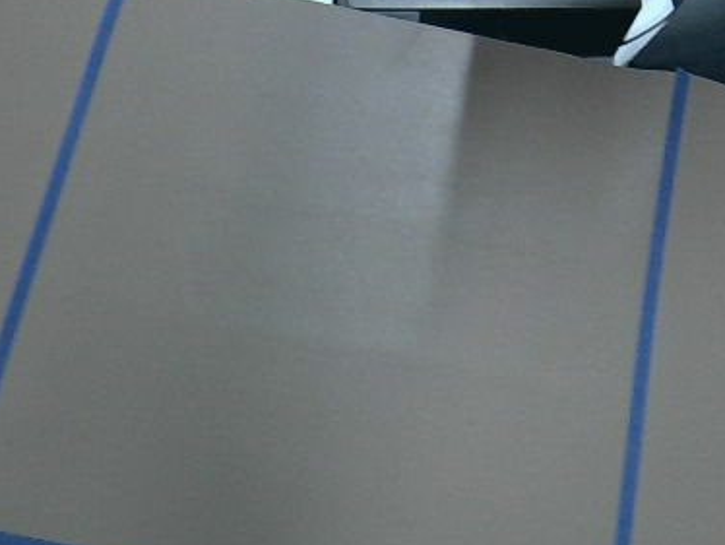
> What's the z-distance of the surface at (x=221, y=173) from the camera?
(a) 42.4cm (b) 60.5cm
(b) 60.5cm
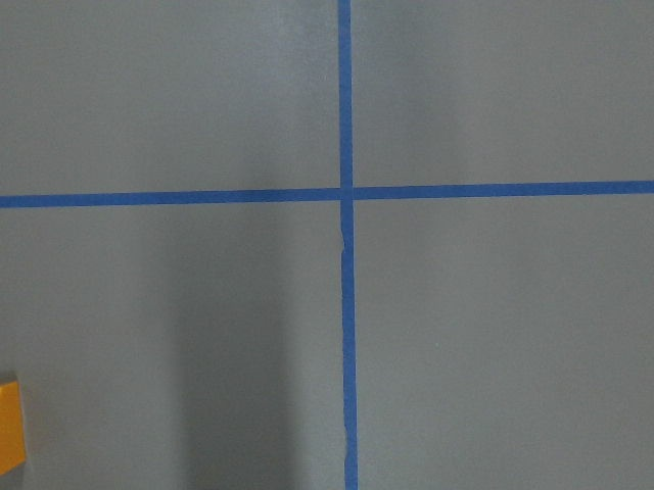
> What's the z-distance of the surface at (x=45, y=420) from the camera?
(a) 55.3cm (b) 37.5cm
(b) 37.5cm
